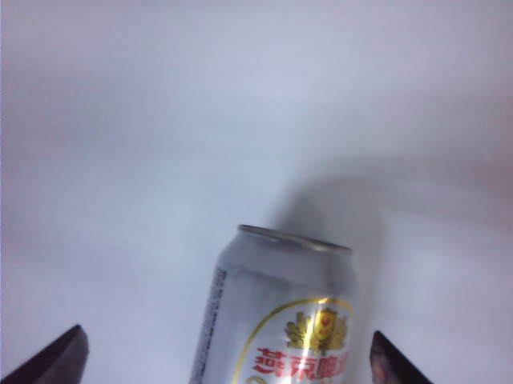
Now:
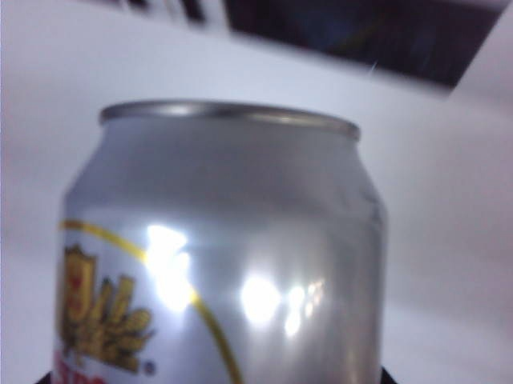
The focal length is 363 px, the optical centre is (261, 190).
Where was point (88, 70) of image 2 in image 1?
[34, 12]
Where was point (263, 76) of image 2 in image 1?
out of view
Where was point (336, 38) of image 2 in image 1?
out of view
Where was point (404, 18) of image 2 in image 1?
out of view
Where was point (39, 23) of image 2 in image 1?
out of view
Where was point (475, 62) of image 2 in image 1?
out of view
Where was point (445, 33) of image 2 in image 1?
out of view
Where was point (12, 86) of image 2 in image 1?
out of view
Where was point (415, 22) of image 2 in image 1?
out of view
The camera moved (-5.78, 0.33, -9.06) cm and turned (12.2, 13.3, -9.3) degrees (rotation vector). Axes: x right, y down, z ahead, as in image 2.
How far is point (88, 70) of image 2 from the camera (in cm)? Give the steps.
In image 1: (34, 12)
Lens distortion: small
Without the rotation = (34, 12) rotated by (-12.2, -13.3, 9.3) degrees = (-43, 35)
Parallax in x = -43 - 88 = -131 px
Pixels from centre = -43 - 261 = -304 px
Depth = (focal length * move right - pixels from centre * move ahead) / parallax = (363 * (-5.78) - (-304) * (-9.06)) / (-131) = (-2098.14 - 2754.24) / (-131) = -4852.38 / (-131) = 37.0 cm
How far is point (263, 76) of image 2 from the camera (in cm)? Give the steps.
In image 1: out of view, so can't triangulate
Estimated depth ~ 34.4 cm
